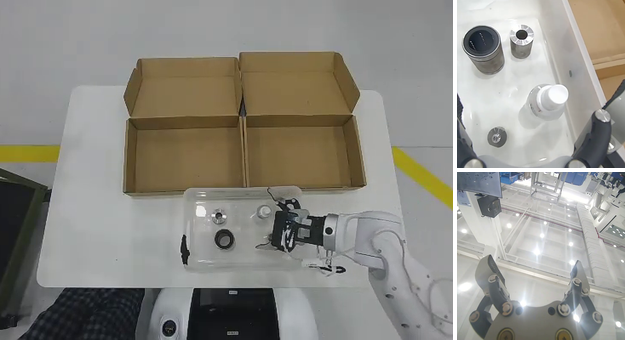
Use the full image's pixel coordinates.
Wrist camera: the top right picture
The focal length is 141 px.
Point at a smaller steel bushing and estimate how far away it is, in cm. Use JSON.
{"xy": [521, 41], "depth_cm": 21.3}
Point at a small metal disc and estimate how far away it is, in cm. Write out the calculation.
Position in the image: (497, 137)
Edges: (487, 137), (507, 137)
Span in the image = 507 − 487 = 20 px
Real span ≈ 2.4 cm
Distance from the camera = focal length × real span ÷ span in the image = 141 × 2.4 ÷ 20 = 16.9 cm
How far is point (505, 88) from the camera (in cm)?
23.8
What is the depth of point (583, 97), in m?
0.176
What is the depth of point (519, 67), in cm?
25.2
